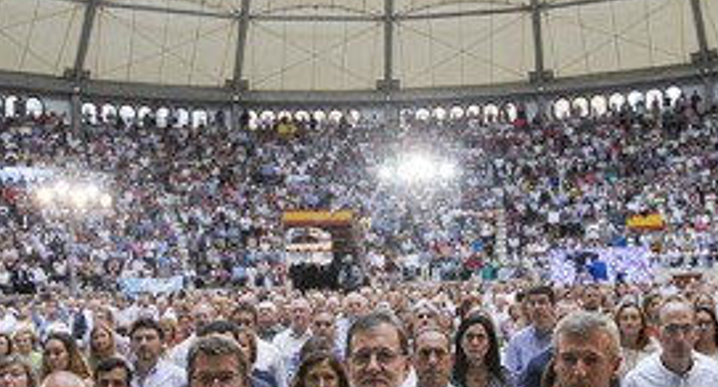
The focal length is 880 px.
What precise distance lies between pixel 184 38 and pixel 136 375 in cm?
3047

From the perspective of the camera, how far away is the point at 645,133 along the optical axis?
36.5 metres

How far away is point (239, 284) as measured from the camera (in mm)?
31798

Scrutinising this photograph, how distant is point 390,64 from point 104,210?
13256mm

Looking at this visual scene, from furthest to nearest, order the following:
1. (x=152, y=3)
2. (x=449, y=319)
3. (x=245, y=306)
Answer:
(x=152, y=3)
(x=449, y=319)
(x=245, y=306)

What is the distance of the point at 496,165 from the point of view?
3785 centimetres

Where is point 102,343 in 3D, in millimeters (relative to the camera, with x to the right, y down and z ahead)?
(-2255, 1317, 7736)

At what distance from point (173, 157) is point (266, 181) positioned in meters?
4.08

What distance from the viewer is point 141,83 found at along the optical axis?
37300 mm

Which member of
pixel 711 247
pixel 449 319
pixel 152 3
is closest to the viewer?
pixel 449 319

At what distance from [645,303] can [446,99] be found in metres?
29.2

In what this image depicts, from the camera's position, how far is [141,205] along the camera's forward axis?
35.2m

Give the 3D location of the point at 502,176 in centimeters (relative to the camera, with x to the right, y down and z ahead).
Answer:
(615, -73, 3762)

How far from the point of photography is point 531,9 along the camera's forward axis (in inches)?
1385

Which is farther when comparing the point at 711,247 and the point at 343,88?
the point at 343,88

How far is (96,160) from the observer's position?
118 feet

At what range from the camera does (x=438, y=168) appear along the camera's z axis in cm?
3184

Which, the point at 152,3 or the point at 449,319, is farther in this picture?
the point at 152,3

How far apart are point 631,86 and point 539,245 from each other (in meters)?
8.72

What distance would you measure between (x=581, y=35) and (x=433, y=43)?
6.07 meters

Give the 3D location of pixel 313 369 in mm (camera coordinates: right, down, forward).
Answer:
(-255, 1005, 4997)

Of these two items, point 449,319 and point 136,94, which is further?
point 136,94

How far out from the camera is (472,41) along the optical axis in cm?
3663
